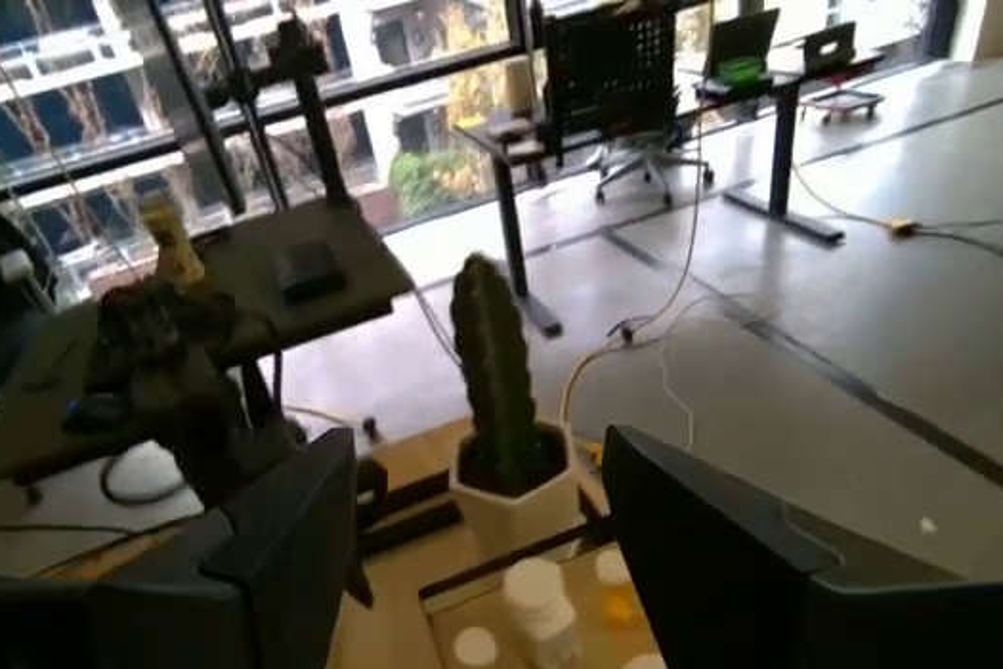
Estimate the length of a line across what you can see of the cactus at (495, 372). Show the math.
Physical size ≈ 6.1 cm
Edge pixels: (465, 380), (526, 366)
Size in the image = √((526 − 465)² + (380 − 366)²) = 63 px
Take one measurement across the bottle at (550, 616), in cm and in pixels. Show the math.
Physical size ≈ 3.8 cm
Edge pixels: (520, 627), (574, 608)
Size in the image = √((574 − 520)² + (627 − 608)²) = 57 px
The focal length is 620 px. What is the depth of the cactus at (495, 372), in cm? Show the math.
Depth = focal length × physical size / size in the image = 620 × 6.1 / 63 = 60.0 cm
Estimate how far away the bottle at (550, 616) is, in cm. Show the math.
Depth = focal length × physical size / size in the image = 620 × 3.8 / 57 = 41.3 cm
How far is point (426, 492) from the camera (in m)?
0.805
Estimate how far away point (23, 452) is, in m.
0.984
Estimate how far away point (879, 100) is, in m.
3.915
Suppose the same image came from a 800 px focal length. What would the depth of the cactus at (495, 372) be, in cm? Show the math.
Depth = focal length × physical size / size in the image = 800 × 6.1 / 63 = 77.5 cm
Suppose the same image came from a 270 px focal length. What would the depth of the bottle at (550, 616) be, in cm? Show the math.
Depth = focal length × physical size / size in the image = 270 × 3.8 / 57 = 18.0 cm
